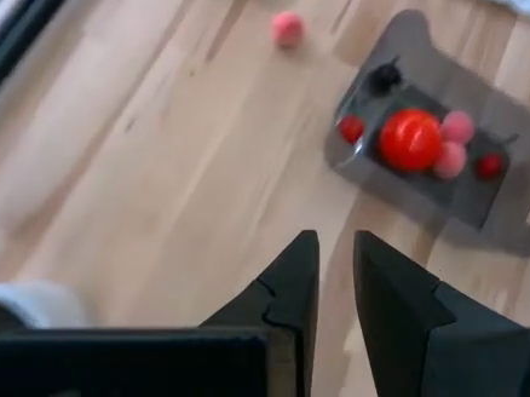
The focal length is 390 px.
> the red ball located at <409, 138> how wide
53 millimeters
